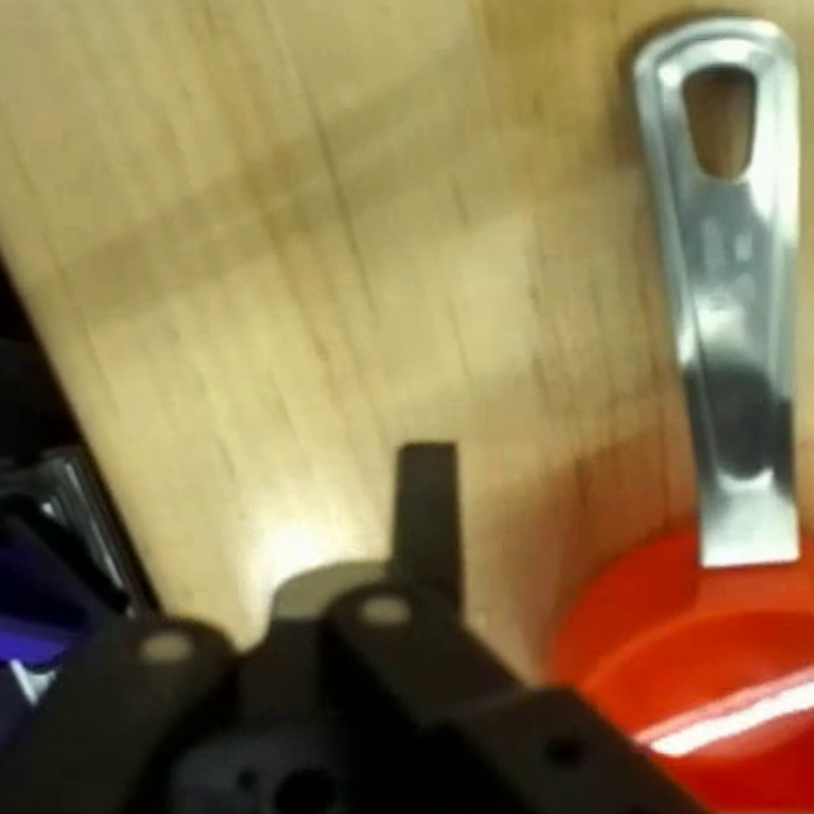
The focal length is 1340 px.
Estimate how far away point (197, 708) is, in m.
0.107
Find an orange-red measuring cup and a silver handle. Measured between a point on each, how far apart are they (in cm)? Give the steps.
Orange-red measuring cup: at (734, 646), depth ≈ 21.1 cm
Silver handle: at (726, 215), depth ≈ 18.4 cm
Gap across the image ≈ 6.4 cm
Depth gap = 21.1 − 18.4 = 2.7 cm
Distance = √(gap across the image² + depth gap²) = √(6.4² + 2.7²) = 6.9 cm
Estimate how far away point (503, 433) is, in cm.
20.5
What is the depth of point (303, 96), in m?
0.180
